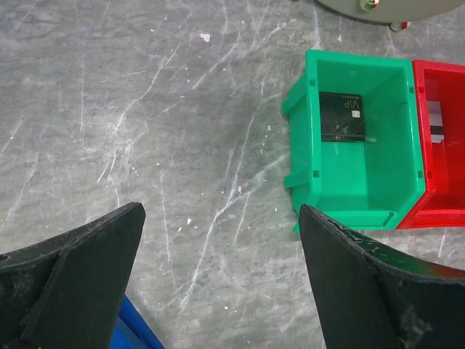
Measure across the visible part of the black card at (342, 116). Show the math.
Real size ≈ 6.1 cm
Opposite edges: (342, 93), (342, 141)
Size in the image = 141 − 93 = 48 px
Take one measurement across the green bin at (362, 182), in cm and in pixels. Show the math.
Real size ≈ 13.0 cm
Opposite edges: (290, 140), (418, 138)
Size in the image = √((418 − 290)² + (140 − 138)²) = 128 px
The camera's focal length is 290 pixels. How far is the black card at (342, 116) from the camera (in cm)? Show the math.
Distance = focal length × real size ÷ size in the image = 290 × 6.1 ÷ 48 = 36.9 cm
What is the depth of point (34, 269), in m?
0.070
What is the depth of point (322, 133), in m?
0.347
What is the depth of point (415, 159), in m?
0.282
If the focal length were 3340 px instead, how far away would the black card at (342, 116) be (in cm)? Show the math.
Distance = focal length × real size ÷ size in the image = 3340 × 6.1 ÷ 48 = 424.5 cm
